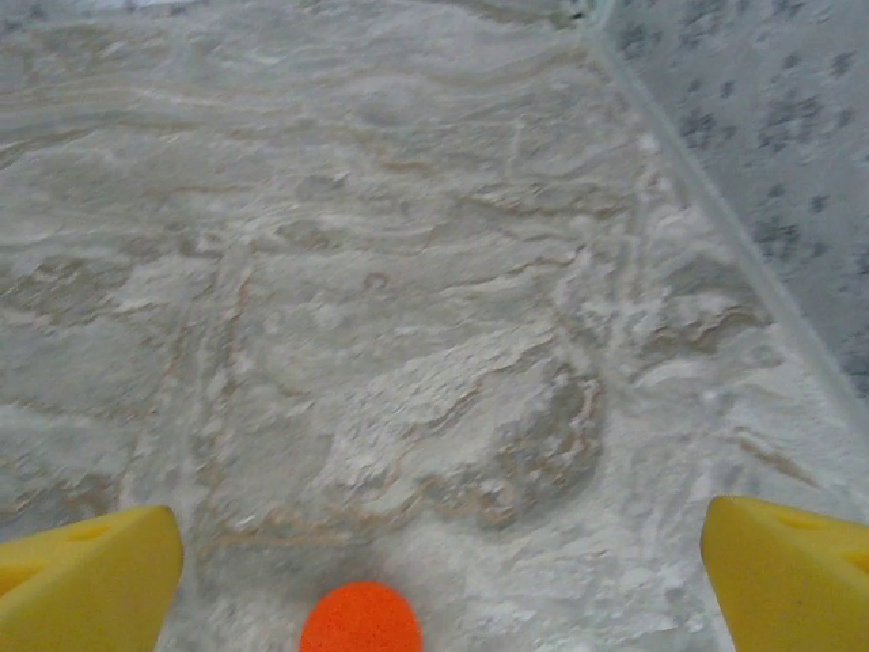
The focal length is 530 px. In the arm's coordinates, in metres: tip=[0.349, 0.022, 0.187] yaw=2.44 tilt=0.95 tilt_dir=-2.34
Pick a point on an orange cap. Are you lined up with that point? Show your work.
Orange cap: at (363, 617)
Where the gripper would land if lowered straight down: (408, 583)
Error right in the picture ≈ -0.020 m
Error up in the picture ≈ -0.014 m
Picture right, in the arm's axes = (cos(yaw), sin(yaw)) = (cos(2.44), sin(2.44)) = (-0.764, 0.645)
Picture up, in the arm's axes = (-sin(yaw), cos(yaw)) = (-0.645, -0.764)
Move = error right * picture right + error up * picture up = -0.020 * (-0.764, 0.645) + (-0.014) * (-0.645, -0.764) = (0.024, -0.002) m
Goal = tip + move = (0.349, 0.022) + (0.024, -0.002) = (0.373, 0.020) m
Length of the move = sqrt(0.024^2 + (-0.002)^2) = 0.024 m
Lined up (within 0.02 m)? 0.024 >= 0.02, so no
